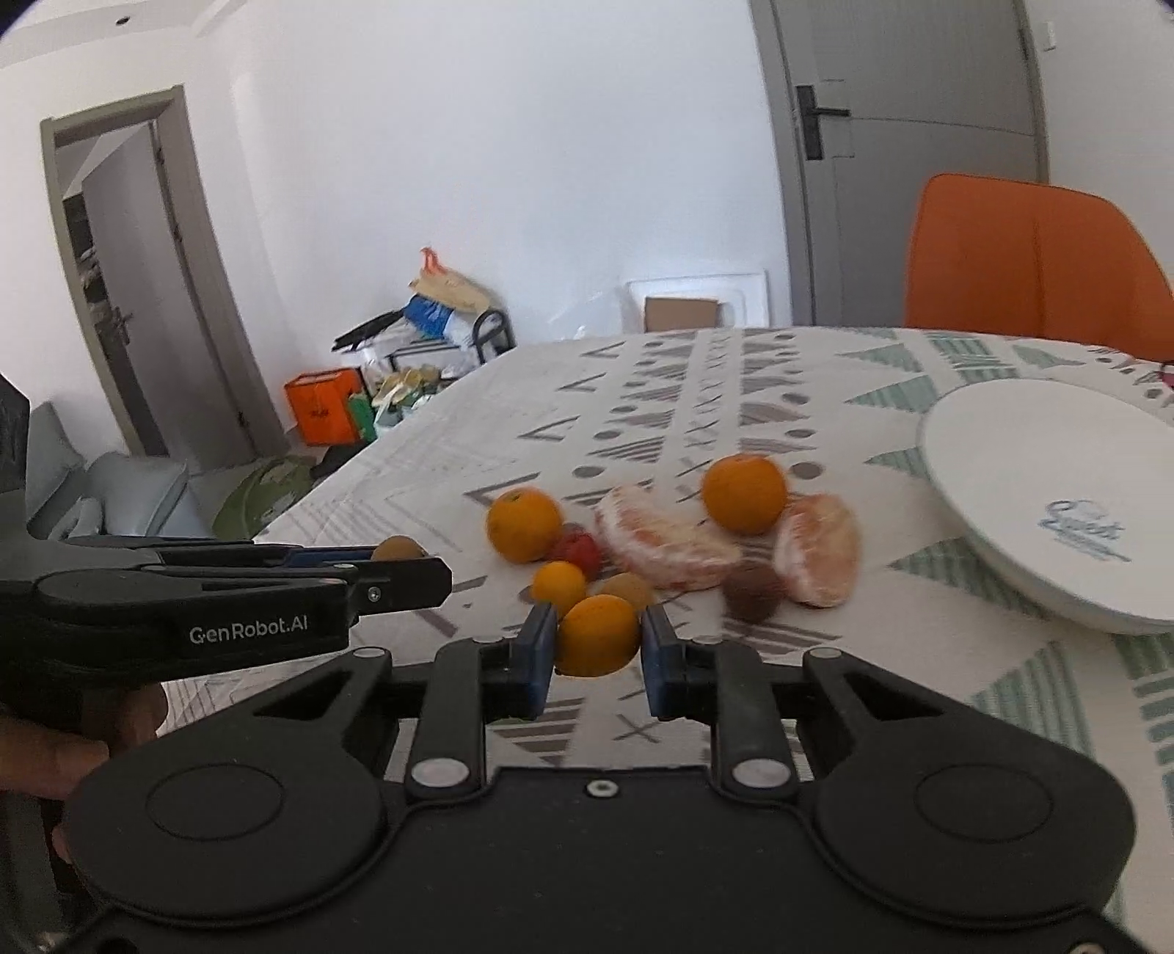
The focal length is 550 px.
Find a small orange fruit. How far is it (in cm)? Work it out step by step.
Position in the image: (743, 488)
Edge pixels: (701, 494), (787, 494)
Size in pixels = 787 - 701 = 86 px
True size: about 4.0 cm
Distance from the camera = focal length * true size / size in pixels = 550 * 4.0 / 86 = 25.6 cm
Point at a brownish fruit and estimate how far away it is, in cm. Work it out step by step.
Position in the image: (752, 591)
Edge pixels: (734, 618), (770, 565)
Size in pixels = sqrt((770 - 734)^2 + (618 - 565)^2) = 64 px
True size: about 2.5 cm
Distance from the camera = focal length * true size / size in pixels = 550 * 2.5 / 64 = 21.5 cm
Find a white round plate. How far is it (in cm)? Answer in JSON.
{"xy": [1057, 478], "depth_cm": 22.4}
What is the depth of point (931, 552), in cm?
21.4
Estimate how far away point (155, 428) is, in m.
2.36
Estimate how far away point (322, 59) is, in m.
1.44
